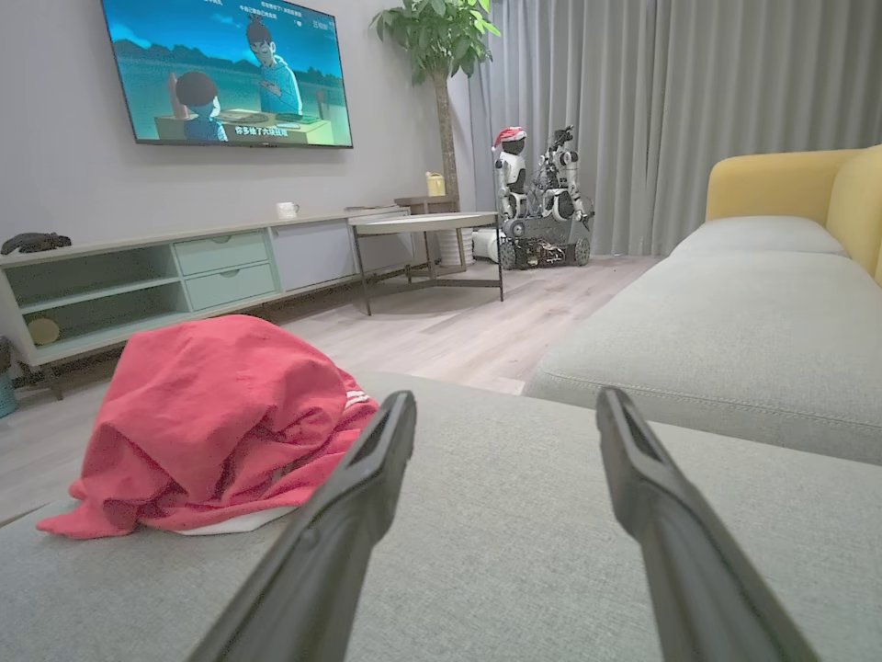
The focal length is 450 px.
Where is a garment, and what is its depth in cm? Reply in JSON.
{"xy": [277, 74], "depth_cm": 228.6}
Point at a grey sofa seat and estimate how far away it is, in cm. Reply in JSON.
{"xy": [759, 346], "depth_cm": 60.8}
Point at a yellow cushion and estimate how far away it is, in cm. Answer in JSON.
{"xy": [869, 173], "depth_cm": 140.9}
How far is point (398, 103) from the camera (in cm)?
315.9
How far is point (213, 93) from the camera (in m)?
2.040
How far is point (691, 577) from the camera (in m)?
0.063
